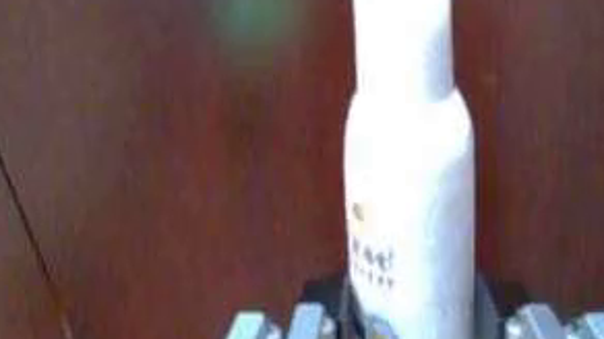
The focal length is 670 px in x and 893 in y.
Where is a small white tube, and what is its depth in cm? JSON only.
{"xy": [410, 164], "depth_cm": 19.5}
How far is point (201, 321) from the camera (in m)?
0.582
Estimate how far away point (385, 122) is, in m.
0.197
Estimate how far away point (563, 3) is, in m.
0.462
